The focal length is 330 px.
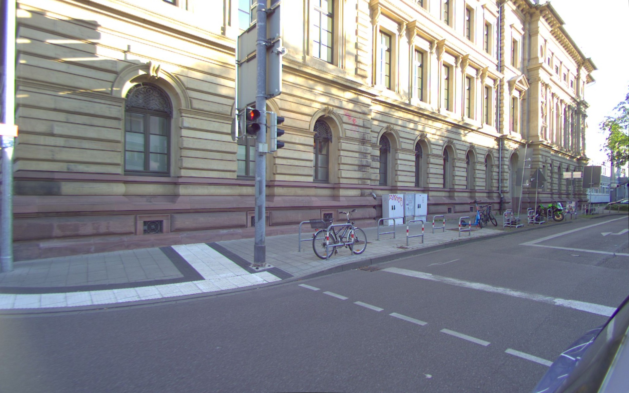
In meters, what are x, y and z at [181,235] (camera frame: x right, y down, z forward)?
(-3.47, 1.10, 8.73)

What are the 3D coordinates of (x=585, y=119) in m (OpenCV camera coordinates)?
(32.03, -8.17, 37.78)

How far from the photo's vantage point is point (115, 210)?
7.79m

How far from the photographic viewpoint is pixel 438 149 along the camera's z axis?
1847cm

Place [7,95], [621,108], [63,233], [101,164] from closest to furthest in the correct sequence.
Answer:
[7,95] → [63,233] → [101,164] → [621,108]

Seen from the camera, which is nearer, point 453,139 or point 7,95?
point 7,95

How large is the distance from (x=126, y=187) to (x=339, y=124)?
7861mm

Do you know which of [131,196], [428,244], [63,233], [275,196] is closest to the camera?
[63,233]

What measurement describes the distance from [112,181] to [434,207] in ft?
50.5

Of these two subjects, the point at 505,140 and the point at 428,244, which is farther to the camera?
the point at 505,140

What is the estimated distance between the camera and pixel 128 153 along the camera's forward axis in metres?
8.66

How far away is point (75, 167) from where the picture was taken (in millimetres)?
7386

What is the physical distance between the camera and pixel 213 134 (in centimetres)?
952

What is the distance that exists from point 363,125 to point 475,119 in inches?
465

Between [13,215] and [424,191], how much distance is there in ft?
50.6

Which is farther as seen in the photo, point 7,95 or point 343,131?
point 343,131

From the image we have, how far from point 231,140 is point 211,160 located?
914 millimetres

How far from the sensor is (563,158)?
1251 inches

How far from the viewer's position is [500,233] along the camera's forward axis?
42.5ft

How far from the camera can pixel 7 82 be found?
19.3ft

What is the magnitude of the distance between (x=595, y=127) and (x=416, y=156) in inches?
1812

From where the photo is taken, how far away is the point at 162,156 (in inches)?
364

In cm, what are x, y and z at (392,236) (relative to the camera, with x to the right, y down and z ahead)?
(273, 141, 1085)
